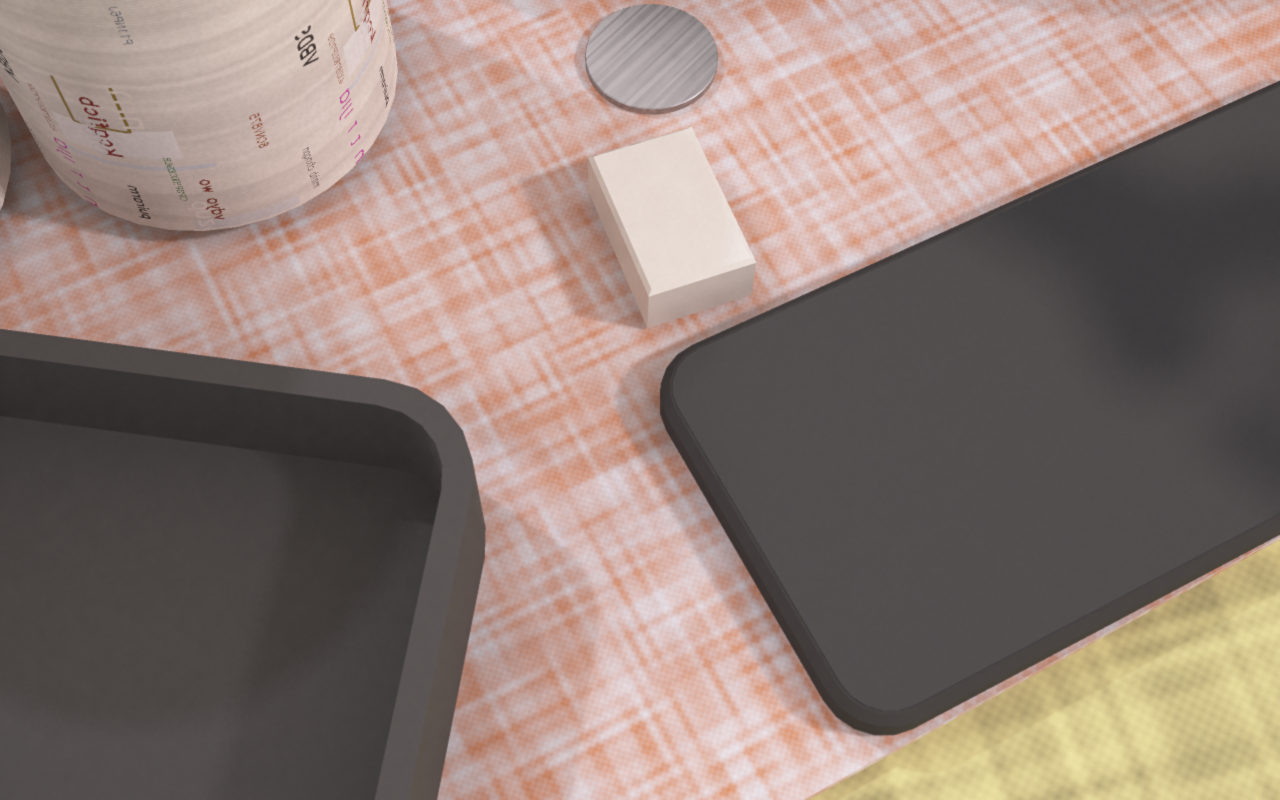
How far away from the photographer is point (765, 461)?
25.2 centimetres

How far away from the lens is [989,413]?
0.26 meters

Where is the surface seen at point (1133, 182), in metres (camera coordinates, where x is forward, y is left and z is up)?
(0.278, -0.088, 0.039)

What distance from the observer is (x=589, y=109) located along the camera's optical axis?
293mm

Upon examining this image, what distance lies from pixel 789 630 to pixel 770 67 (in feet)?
0.37

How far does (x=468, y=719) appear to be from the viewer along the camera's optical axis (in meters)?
0.24

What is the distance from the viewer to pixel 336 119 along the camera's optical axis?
26.6 cm

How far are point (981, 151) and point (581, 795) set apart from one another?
0.457 ft

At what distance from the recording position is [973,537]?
0.25m

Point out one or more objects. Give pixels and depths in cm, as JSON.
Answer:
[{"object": "coin", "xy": [651, 59], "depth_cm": 29.6}]

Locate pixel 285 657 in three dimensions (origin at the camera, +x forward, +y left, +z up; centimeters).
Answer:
(24.1, 5.5, -4.0)

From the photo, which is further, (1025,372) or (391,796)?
(1025,372)

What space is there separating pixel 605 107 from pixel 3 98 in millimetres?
113

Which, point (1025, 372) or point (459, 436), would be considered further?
point (1025, 372)

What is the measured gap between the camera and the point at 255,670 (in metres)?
0.24

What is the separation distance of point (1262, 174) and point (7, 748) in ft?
0.75

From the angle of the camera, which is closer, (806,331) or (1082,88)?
(806,331)

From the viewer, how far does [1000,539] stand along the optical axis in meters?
0.25
